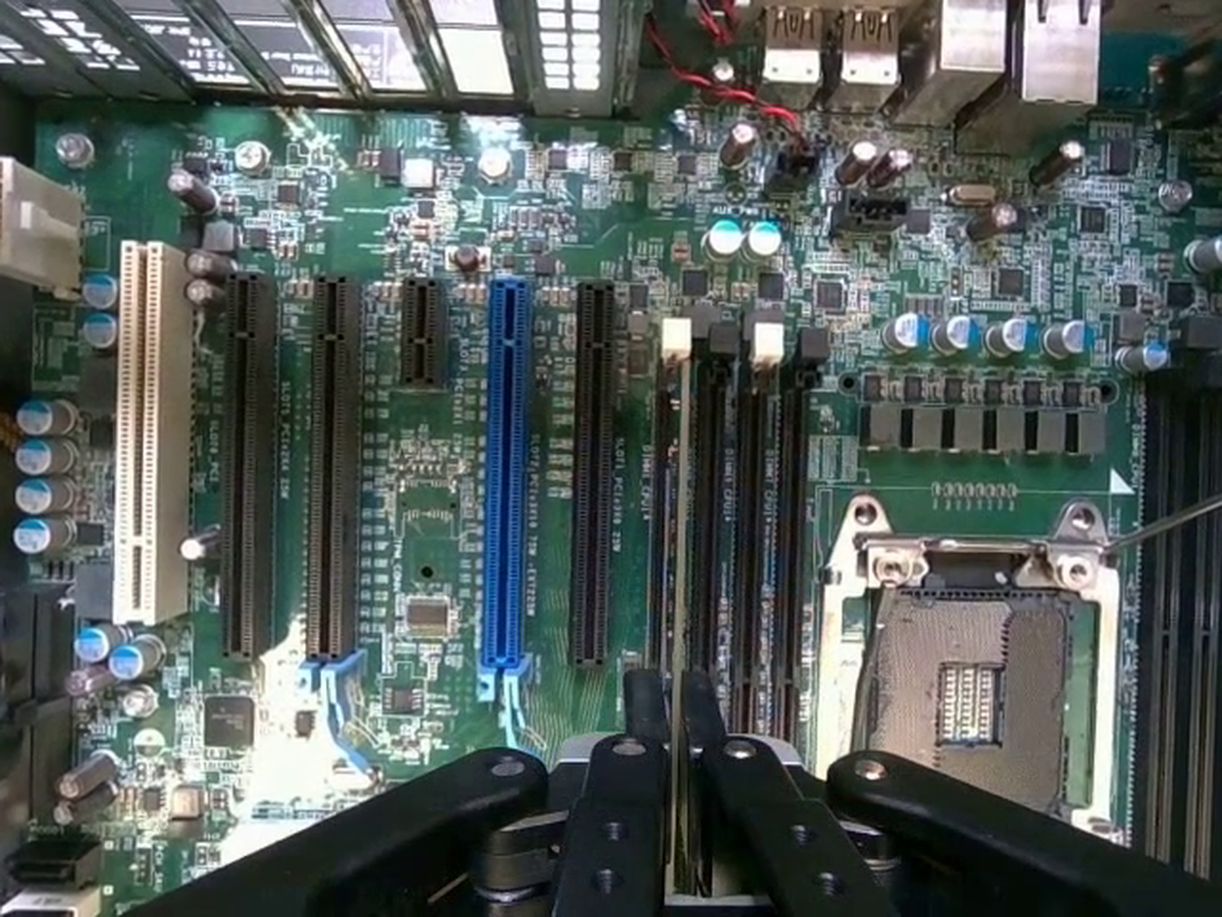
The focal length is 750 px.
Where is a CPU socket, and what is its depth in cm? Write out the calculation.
Location: (974, 667)
Opposite edges: (818, 659), (1118, 667)
Apparent size = sqrt((1118 - 818)^2 + (667 - 659)^2) = 300 px
Actual size: about 7.7 cm
Distance from the camera = focal length * actual size / apparent size = 750 * 7.7 / 300 = 19.2 cm
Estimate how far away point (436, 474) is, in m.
0.183
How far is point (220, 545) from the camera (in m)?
0.177
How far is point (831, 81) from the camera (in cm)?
17.4
